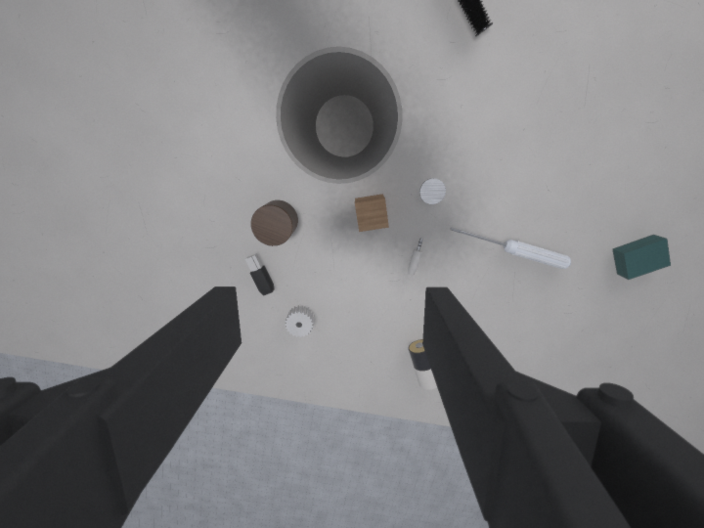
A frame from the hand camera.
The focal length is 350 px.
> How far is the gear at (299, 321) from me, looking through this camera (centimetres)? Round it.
It's 37 cm away.
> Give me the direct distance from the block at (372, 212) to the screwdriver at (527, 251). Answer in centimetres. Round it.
I'd say 16 cm.
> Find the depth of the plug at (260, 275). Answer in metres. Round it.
Estimated at 0.36 m.
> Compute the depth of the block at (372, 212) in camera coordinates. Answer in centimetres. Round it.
Somewhere near 32 cm.
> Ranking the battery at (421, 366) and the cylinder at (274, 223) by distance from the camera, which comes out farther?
The more distant is the battery.
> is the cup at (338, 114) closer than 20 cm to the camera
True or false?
False
